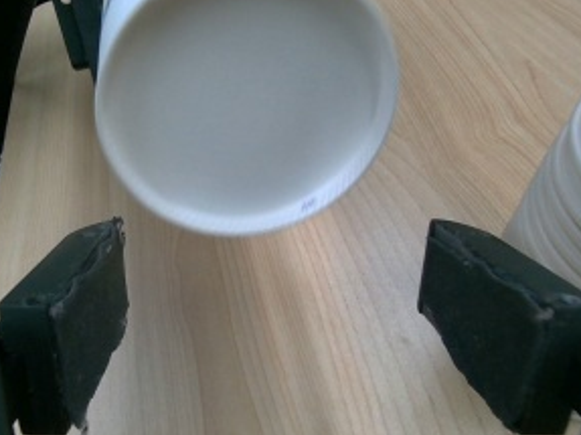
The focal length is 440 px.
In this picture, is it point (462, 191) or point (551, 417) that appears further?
point (462, 191)

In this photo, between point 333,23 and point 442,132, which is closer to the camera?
point 333,23

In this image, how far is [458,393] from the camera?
7.15 inches

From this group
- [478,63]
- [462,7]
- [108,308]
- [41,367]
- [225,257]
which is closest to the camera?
[41,367]

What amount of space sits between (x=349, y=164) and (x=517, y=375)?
5.5 centimetres

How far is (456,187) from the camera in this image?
24.1 cm

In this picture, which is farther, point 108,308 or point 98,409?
point 98,409

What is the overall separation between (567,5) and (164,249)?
315mm

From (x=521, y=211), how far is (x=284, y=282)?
10.7 centimetres

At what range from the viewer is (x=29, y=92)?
0.333m

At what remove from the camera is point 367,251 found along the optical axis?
222 mm

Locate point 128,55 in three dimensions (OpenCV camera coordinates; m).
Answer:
(-0.032, -0.032, 0.085)

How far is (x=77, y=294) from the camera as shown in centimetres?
6.9

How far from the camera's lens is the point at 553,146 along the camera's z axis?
0.132m

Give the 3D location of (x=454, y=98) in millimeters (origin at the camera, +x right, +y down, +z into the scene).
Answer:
(98, -72, 281)

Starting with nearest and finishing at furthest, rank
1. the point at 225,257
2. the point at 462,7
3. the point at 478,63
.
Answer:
the point at 225,257, the point at 478,63, the point at 462,7

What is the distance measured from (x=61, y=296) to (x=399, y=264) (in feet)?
0.575

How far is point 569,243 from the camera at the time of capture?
120 millimetres

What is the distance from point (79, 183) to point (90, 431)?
0.153m

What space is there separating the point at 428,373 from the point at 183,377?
104 millimetres

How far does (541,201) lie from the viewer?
5.19 inches

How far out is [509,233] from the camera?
153 mm

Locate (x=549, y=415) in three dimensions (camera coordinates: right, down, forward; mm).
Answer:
(41, 31, 74)
